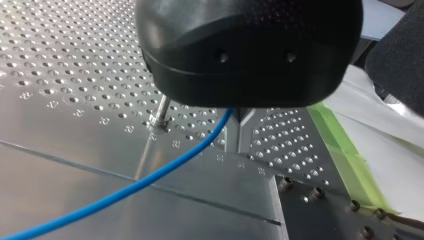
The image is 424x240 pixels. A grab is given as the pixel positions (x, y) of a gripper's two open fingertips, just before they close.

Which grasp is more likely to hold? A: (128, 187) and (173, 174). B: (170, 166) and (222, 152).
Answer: B

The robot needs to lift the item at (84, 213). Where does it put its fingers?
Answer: [[128, 162], [178, 200]]

